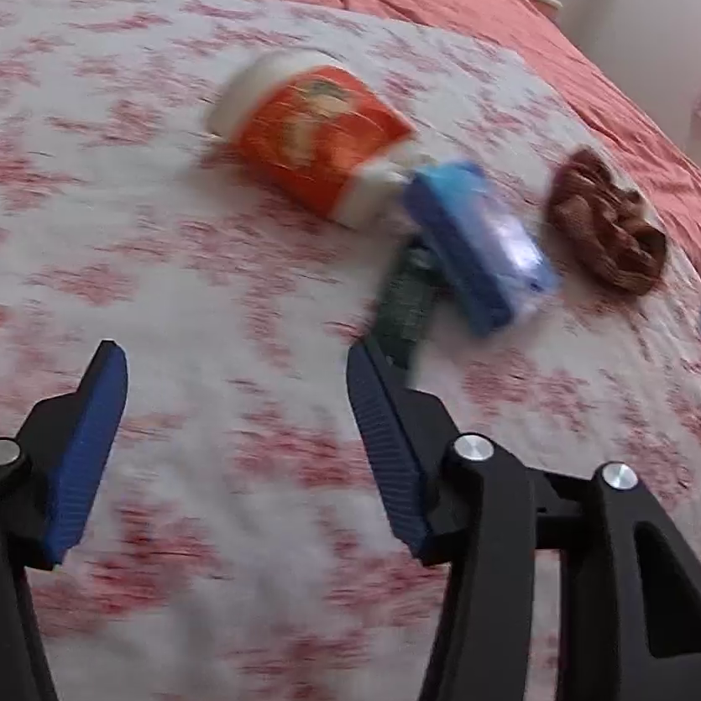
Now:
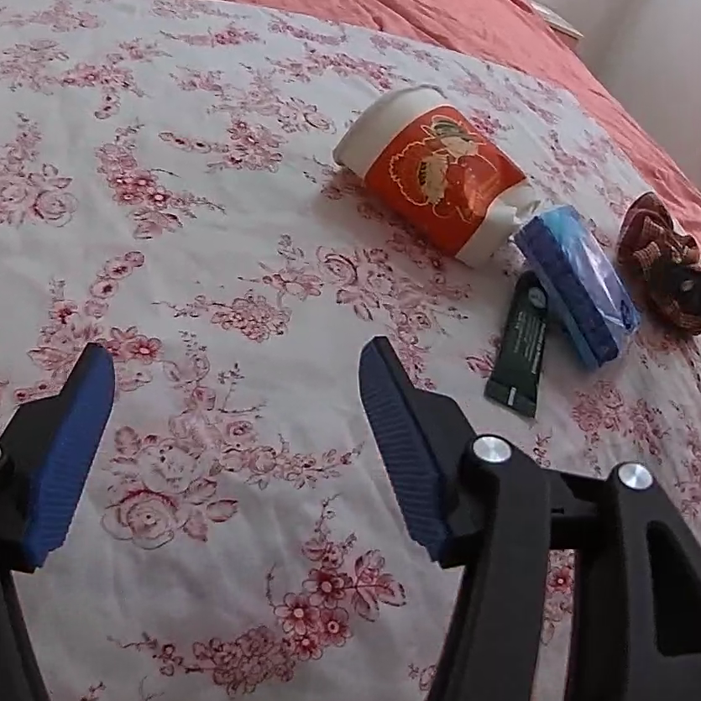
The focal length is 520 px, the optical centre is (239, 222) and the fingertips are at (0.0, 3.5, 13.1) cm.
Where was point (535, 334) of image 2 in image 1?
[418, 297]
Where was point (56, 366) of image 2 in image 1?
out of view
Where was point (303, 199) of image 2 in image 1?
[173, 170]
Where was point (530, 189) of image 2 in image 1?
[420, 145]
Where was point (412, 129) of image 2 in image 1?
[281, 91]
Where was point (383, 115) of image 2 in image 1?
[252, 80]
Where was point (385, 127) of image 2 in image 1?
[252, 91]
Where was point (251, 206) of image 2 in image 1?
[119, 180]
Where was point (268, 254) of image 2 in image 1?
[125, 224]
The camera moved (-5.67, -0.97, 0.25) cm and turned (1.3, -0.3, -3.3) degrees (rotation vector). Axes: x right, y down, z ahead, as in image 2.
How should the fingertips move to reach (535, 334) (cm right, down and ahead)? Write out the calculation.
Same point in image 1: (418, 297)
Lens distortion: too large to triangulate
Depth by eye ≈ 18.9 cm
Right of the camera ≈ 12.4 cm
Down from the camera ≈ 4.7 cm
From the fingertips = (right, down, depth) - fingertips = (12.4, 4.7, 18.9) - (0.0, 3.5, 13.1) = (12.4, 1.2, 5.8) cm
Is that point where the fingertips would close? no
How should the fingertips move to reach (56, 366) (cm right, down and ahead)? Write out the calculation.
Same point in image 1: out of view, so can't triangulate
Depth by eye ≈ 15.0 cm
Right of the camera ≈ -5.7 cm
Down from the camera ≈ 4.5 cm
From the fingertips = (right, down, depth) - fingertips = (-5.7, 4.5, 15.0) - (0.0, 3.5, 13.1) = (-5.7, 1.0, 1.9) cm
Is that point where the fingertips would close? no
